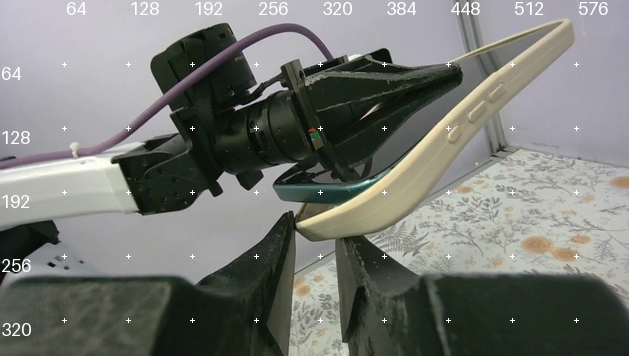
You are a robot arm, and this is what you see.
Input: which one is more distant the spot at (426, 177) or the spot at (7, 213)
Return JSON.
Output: {"result": "spot at (7, 213)"}
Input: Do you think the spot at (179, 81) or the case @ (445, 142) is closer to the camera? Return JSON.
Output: {"result": "case @ (445, 142)"}
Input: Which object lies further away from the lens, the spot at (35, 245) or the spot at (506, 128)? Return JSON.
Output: {"result": "spot at (506, 128)"}
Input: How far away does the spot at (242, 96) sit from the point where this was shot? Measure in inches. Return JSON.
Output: {"result_in": 10.2}
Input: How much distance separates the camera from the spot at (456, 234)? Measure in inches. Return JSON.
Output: {"result_in": 23.1}
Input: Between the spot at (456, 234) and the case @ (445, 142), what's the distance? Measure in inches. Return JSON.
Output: {"result_in": 20.9}
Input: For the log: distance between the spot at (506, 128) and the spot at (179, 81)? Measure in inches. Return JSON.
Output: {"result_in": 31.7}
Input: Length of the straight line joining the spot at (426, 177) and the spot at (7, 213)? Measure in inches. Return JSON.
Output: {"result_in": 15.0}
